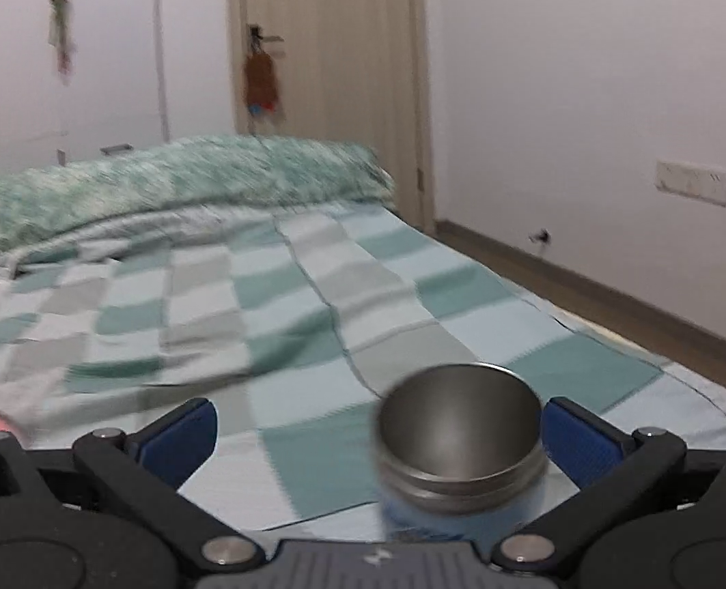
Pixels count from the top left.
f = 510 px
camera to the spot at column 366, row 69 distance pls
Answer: 84.2 inches.
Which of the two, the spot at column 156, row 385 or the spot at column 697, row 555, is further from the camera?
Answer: The spot at column 156, row 385.
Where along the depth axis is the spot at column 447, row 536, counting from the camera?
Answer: 7.3 inches.
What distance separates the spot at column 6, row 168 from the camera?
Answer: 66.4 inches.
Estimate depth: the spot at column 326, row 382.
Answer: 17.4 inches.
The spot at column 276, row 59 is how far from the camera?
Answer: 77.9 inches.
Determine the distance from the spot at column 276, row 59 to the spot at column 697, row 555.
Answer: 87.5 inches.
